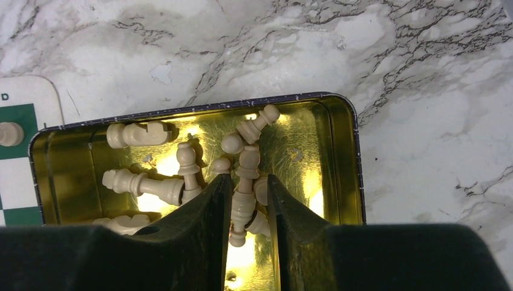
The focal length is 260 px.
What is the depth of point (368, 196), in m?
0.189
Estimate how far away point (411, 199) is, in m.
0.188
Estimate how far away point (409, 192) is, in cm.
18.8
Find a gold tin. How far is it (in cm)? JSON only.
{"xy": [308, 142], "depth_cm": 18.2}
